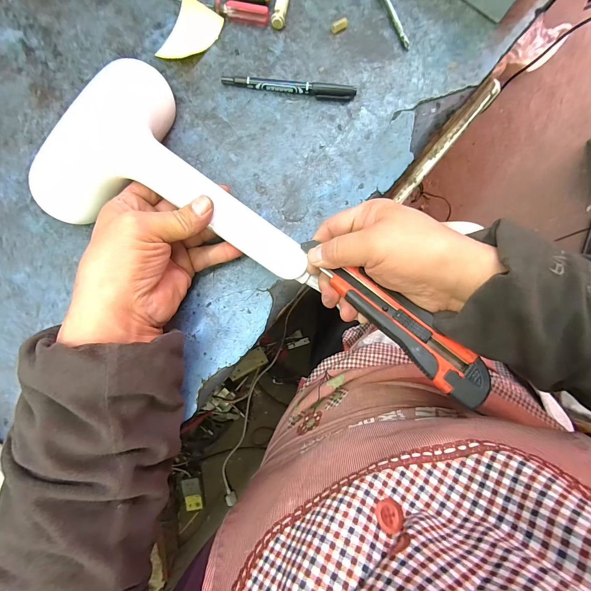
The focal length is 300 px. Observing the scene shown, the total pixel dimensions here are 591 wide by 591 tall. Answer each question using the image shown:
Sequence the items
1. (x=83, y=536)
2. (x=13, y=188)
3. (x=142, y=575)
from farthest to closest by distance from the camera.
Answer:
(x=13, y=188)
(x=142, y=575)
(x=83, y=536)

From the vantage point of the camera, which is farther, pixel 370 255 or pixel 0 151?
pixel 0 151

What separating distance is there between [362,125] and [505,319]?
23.1cm

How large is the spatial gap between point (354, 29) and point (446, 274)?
0.295 metres

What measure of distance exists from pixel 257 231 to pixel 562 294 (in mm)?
218

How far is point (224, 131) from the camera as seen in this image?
0.299m

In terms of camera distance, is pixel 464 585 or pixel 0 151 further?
pixel 0 151

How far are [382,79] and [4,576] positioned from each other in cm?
50.2

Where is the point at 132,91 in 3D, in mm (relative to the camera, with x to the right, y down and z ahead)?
(-136, -169, 238)

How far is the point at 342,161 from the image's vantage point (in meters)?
0.305

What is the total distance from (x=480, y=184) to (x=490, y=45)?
3.352 feet

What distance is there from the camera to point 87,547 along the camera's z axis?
0.192 m

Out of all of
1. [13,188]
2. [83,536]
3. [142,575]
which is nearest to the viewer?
[83,536]

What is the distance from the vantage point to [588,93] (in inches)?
48.94

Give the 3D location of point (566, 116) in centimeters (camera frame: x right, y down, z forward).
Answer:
(107.1, -71.4, 121.9)

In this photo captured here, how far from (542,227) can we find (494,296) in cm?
131.3

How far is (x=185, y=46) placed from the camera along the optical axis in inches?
11.85

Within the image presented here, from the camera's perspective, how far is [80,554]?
0.621ft

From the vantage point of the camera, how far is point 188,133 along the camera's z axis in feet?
0.975

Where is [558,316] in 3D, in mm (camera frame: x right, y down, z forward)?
(162, 13, 193)

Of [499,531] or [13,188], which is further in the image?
[13,188]

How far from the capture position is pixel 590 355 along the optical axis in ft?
0.653

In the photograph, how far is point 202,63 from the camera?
30.3 centimetres
